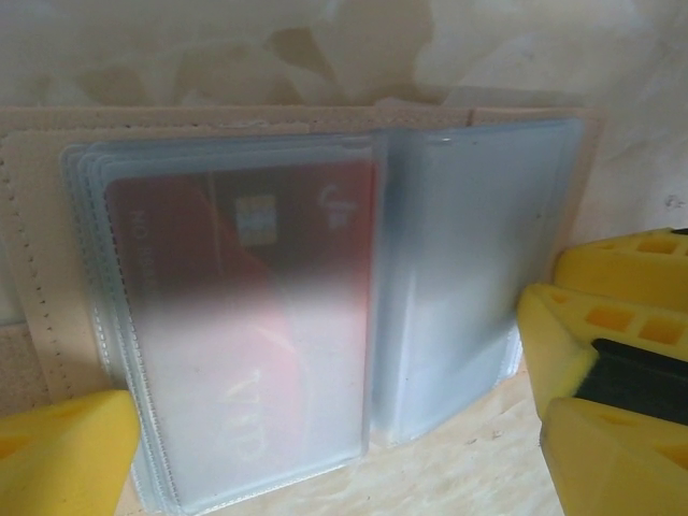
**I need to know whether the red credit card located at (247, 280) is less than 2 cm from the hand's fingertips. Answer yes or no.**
No.

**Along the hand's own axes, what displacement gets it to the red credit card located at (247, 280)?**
2.0 cm left, 2.9 cm up, 1.0 cm forward.

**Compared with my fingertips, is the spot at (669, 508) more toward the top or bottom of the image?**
Bottom.

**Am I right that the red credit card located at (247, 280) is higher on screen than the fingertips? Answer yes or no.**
Yes.

